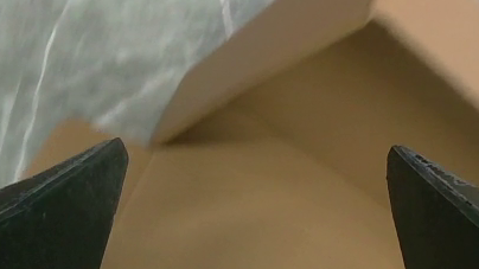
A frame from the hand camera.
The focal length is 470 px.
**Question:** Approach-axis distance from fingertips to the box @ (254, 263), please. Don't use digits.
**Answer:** three centimetres

